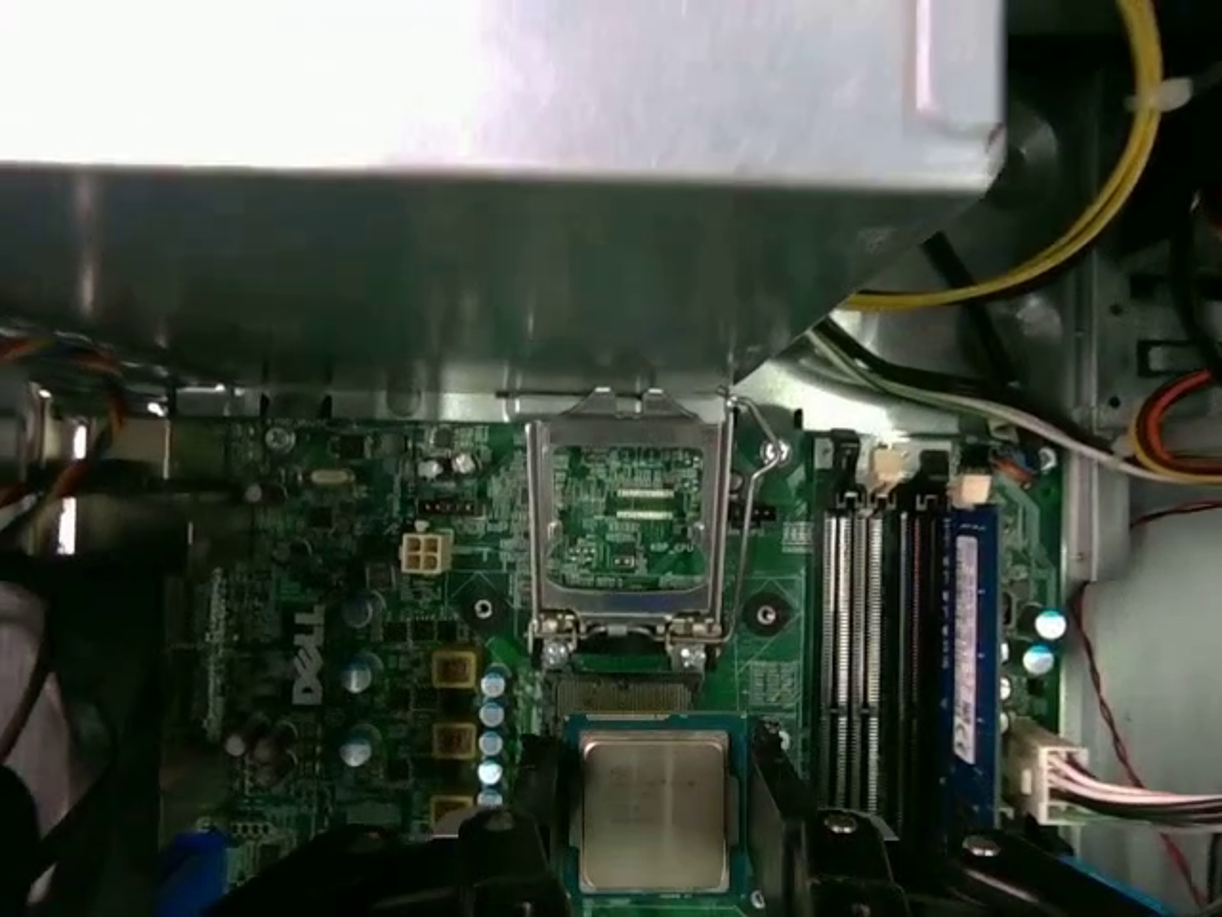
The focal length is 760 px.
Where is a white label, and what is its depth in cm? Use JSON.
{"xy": [965, 545], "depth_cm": 18.2}
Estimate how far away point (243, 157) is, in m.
0.061
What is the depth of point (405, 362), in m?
0.159
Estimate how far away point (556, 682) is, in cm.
19.8
